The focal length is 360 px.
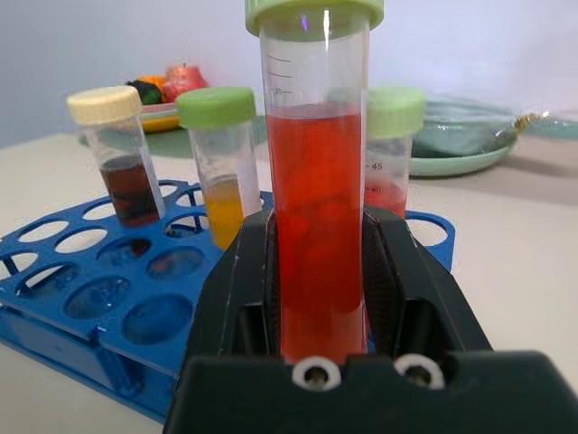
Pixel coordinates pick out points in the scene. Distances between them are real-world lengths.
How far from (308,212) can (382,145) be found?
5.4 centimetres

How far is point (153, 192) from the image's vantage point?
209 millimetres

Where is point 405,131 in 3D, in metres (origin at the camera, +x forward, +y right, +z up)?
(0.126, 0.042, 0.030)

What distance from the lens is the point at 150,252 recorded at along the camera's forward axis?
0.601 ft

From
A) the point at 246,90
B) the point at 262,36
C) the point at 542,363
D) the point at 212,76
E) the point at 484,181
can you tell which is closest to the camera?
the point at 542,363

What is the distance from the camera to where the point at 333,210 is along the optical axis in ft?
0.282

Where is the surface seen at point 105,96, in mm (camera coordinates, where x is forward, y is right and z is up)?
(179, -91, 60)

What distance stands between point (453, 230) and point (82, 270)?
0.182 metres

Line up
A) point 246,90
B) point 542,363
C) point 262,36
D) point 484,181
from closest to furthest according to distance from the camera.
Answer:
1. point 542,363
2. point 262,36
3. point 246,90
4. point 484,181

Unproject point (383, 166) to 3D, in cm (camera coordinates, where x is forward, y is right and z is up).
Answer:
(13.2, 3.6, 1.8)

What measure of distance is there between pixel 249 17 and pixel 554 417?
0.087 m

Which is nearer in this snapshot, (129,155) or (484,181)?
(129,155)

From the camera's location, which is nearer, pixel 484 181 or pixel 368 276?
pixel 368 276

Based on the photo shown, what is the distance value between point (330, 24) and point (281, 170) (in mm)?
33

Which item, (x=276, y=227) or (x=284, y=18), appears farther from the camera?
(x=276, y=227)

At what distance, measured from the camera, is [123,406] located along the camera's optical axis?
155 mm

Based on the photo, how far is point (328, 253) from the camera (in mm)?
90

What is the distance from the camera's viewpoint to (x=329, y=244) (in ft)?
0.293

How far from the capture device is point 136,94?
18.8 cm

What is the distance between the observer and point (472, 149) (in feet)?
1.120

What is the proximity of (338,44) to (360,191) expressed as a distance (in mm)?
35

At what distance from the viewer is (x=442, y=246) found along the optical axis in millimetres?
166
